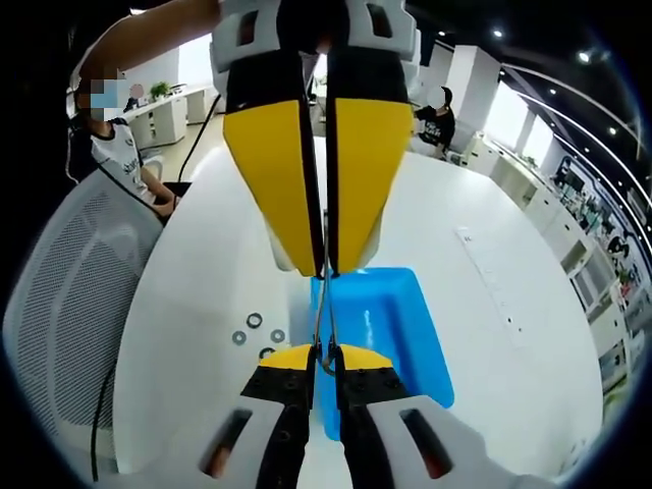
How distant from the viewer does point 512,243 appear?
0.437m

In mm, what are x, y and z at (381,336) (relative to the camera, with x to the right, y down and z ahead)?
(63, 102, 232)

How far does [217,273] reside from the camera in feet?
0.845

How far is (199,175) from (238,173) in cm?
10.0

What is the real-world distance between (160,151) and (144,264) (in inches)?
125.58

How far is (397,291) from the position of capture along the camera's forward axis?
0.256 m

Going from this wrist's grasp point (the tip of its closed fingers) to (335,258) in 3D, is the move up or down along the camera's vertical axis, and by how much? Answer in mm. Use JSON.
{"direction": "up", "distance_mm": 59}

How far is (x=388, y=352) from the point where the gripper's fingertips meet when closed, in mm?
126

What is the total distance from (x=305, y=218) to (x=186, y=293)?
0.828 feet

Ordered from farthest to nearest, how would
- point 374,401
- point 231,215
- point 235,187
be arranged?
1. point 235,187
2. point 231,215
3. point 374,401

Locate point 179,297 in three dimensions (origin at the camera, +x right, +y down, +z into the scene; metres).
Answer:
(-0.187, 0.061, 0.221)

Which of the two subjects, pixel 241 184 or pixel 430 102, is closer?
pixel 241 184

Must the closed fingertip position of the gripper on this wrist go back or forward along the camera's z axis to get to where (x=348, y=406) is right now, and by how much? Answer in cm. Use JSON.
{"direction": "back", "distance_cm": 6.8}

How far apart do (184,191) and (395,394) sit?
987 millimetres

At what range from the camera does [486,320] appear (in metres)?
0.264

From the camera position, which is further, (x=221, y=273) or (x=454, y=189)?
(x=454, y=189)

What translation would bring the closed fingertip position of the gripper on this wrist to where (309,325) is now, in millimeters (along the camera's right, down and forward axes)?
(-25, 24, 107)

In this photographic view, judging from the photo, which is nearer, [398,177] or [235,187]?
[235,187]

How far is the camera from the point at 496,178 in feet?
7.179

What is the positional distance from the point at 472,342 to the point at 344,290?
8.05 inches

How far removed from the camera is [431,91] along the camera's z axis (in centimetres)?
144.7

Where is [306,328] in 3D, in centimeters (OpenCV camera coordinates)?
(-2.4, 8.8, 22.9)

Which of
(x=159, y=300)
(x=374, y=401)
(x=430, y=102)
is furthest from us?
(x=430, y=102)

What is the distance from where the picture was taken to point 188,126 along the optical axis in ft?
9.521

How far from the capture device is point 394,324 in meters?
0.243

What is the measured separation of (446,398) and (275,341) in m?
0.185

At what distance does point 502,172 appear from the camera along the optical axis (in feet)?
6.883
